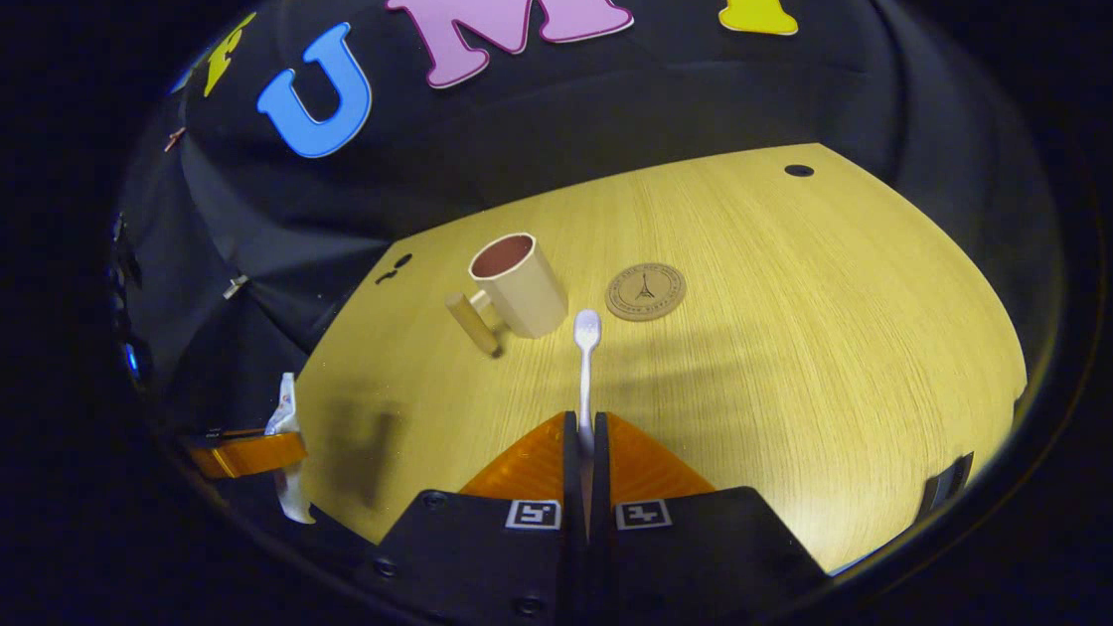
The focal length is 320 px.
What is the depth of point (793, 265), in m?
0.283
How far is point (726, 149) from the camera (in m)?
0.551
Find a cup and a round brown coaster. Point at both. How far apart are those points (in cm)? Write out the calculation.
Cup: pixel (512, 271), depth: about 28.1 cm
Round brown coaster: pixel (648, 286), depth: about 34.1 cm
Gap across the image: about 13.7 cm
Depth gap = 34.1 - 28.1 = 6.0 cm
Total distance = sqrt(gap across the image^2 + depth gap^2) = sqrt(13.7^2 + 6.0^2) = 15.0 cm
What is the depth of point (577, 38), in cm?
37.9
